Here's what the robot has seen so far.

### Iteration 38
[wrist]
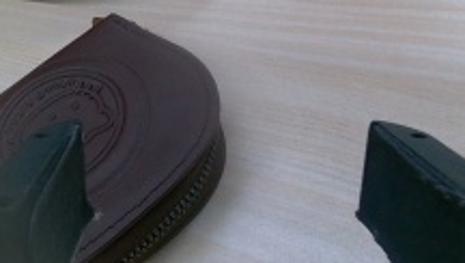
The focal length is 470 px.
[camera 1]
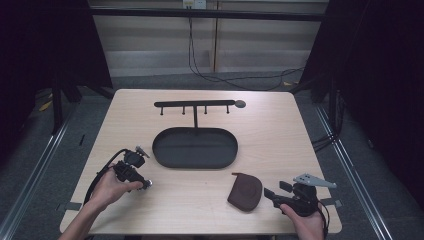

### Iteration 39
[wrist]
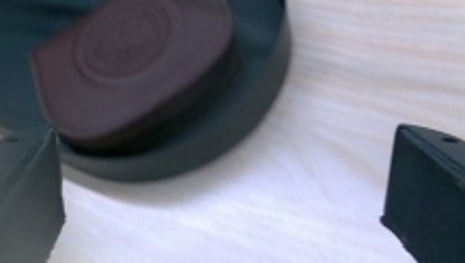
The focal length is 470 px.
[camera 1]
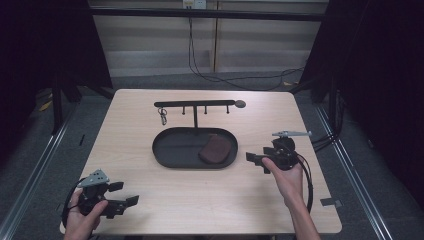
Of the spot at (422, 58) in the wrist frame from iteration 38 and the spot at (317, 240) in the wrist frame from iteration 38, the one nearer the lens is the spot at (317, 240) in the wrist frame from iteration 38.
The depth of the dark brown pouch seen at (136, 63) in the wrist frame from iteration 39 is 22.5 cm.
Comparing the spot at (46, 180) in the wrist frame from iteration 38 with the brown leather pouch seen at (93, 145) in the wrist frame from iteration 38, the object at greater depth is the brown leather pouch seen at (93, 145) in the wrist frame from iteration 38.
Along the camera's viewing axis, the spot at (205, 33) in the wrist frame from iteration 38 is 20.6 cm out.
